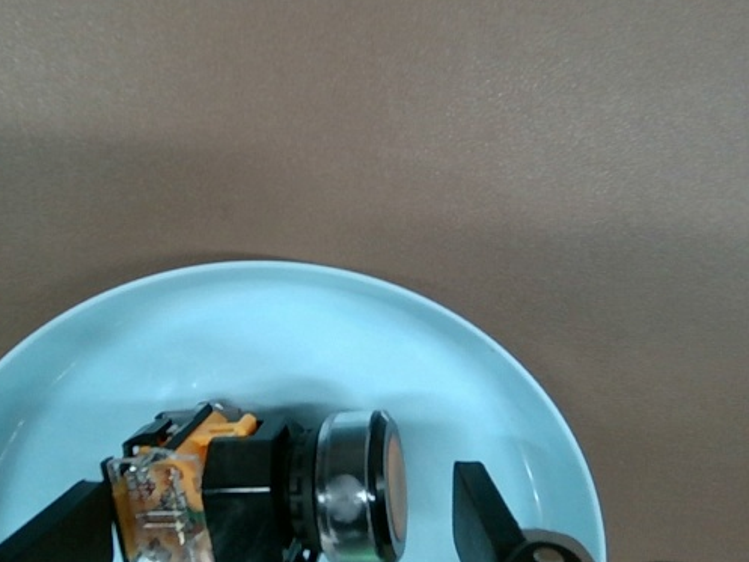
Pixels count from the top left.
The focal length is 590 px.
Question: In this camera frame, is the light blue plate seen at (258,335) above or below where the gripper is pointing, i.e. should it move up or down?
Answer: Go up to aim at the light blue plate.

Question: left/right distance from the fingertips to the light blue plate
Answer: Maybe 0.7 centimeters to the left.

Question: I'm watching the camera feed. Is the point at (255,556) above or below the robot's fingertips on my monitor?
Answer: In the frame, the point at (255,556) is below the robot's fingertips.

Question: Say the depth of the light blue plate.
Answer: 16.1 centimeters or so.

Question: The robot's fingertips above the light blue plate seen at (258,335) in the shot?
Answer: No.

